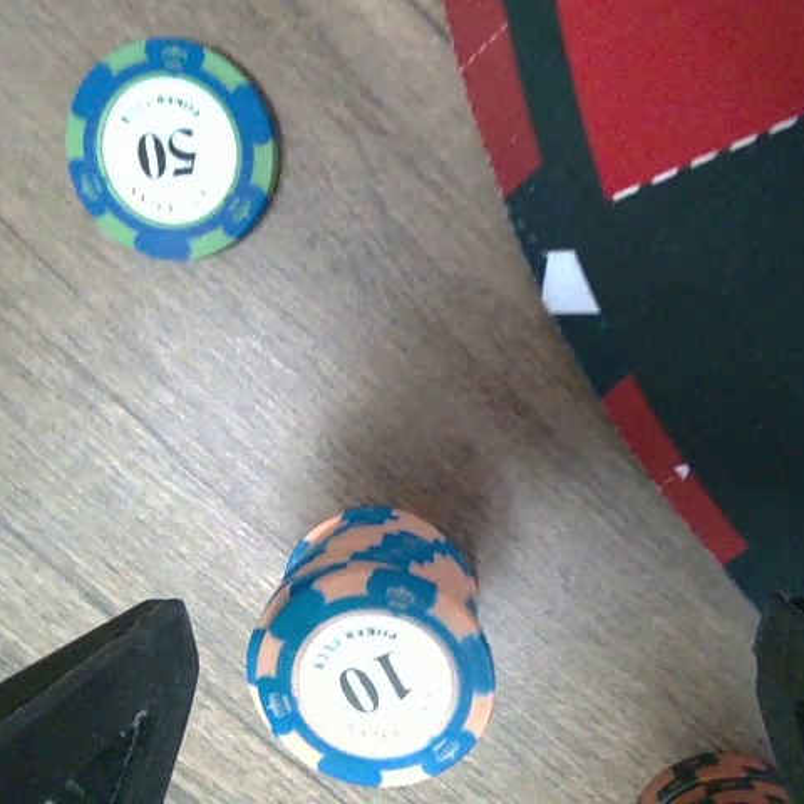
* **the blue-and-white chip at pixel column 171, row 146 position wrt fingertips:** left 2.3 inches, up 2.5 inches, forward 2.3 inches
